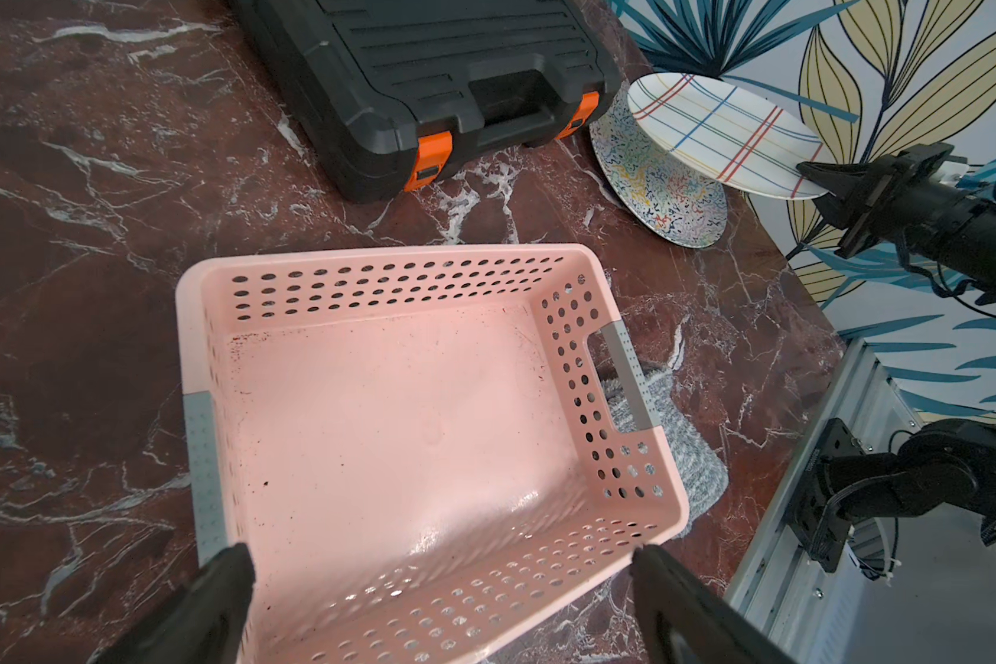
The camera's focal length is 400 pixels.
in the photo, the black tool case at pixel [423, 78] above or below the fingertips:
Above
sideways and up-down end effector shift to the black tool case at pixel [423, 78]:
Left 1.3 centimetres; up 11.8 centimetres
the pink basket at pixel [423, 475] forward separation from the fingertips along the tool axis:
15.9 centimetres
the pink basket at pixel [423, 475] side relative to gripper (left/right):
Left
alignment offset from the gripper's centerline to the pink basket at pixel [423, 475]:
Left 1.2 centimetres; down 13.2 centimetres
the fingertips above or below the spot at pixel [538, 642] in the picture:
Above
